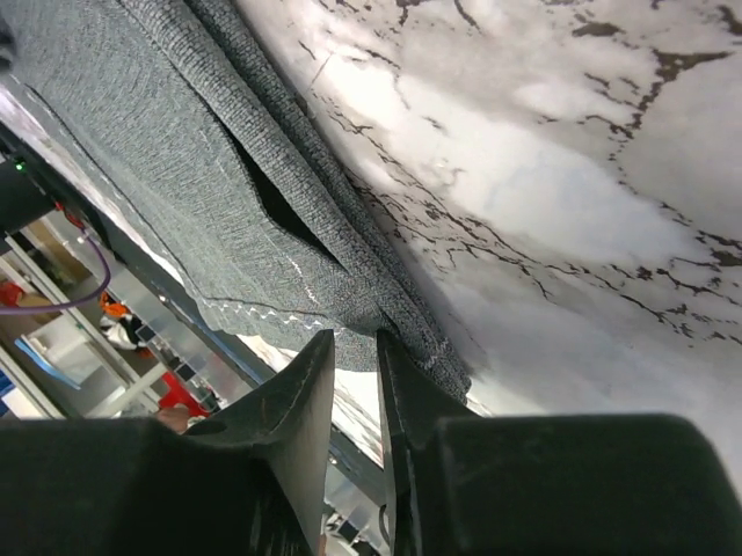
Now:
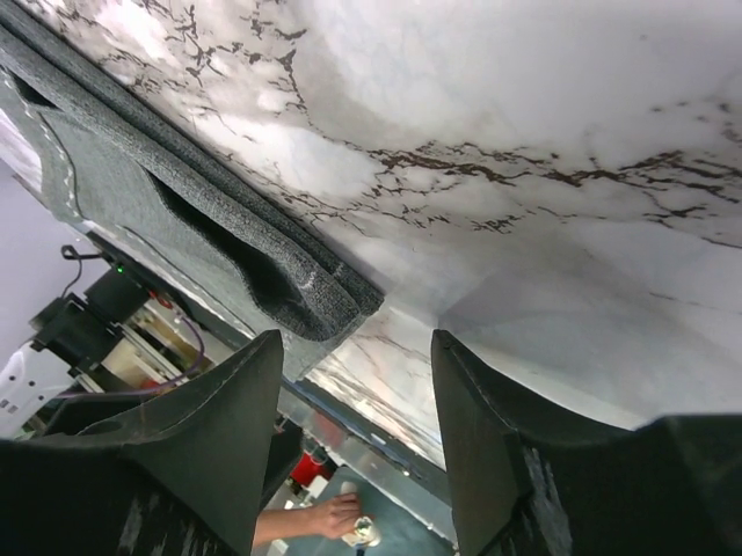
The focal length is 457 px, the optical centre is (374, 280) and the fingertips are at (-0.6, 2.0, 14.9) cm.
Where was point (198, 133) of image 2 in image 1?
[319, 80]
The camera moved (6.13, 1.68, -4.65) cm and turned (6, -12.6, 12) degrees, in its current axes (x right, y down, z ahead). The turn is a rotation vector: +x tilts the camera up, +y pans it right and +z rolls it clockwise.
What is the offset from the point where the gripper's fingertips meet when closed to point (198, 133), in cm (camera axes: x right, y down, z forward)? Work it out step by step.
Match in image 1: (319, 80)
Lens distortion: small
Corrected for the turn = (319, 80) rotated by (-6, 12.6, -12) degrees = (386, 141)
Parallax in x = 386 - 198 = 188 px
Pixels from centre = 386 - 374 = 12 px
Depth = (focal length × move right - pixels from centre × move ahead) / parallax = (457 × 6.13 - 12 × (-4.65)) / 188 = (2801.41 - (-55.8)) / 188 = 2857.21 / 188 = 15.2 cm
Right of the camera = (x - centre x) × depth / focal length = (198 - 374) × 15.2 / 457 = -5.9 cm
Down from the camera = (y - centre y) × depth / focal length = (133 - 280) × 15.2 / 457 = -4.9 cm
From the fingertips = (right, down, depth) - fingertips = (-5.9, -4.9, 15.2) - (-0.6, 2.0, 14.9) = (-5.3, -6.9, 0.3) cm
Between the fingers? no
